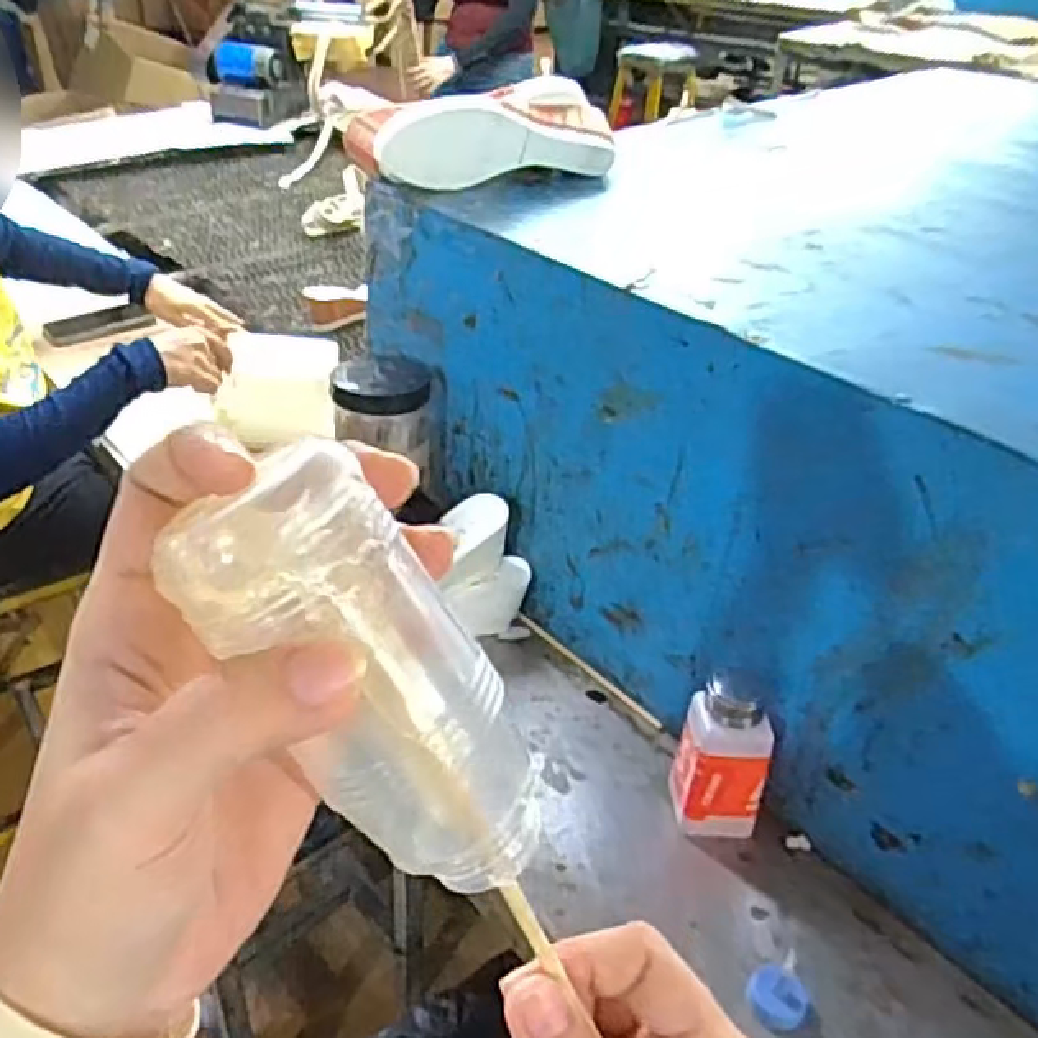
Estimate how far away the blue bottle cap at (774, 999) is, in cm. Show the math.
Edge pixels: (778, 965), (778, 1033)
Real span ~ 4.3 cm
Span in pixels = 1033 - 965 = 68 px
Focal length ~ 960 px
Depth = focal length * real span / span in pixels = 960 * 4.3 / 68 = 60.7 cm
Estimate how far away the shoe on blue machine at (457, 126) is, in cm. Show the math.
Edge pixels: (342, 140), (610, 126)
Real span ~ 24.4 cm
Span in pixels = sqrt((610 - 342)**2 + (140 - 126)**2) = 268 px
Depth = focal length * real span / span in pixels = 960 * 24.4 / 268 = 87.4 cm
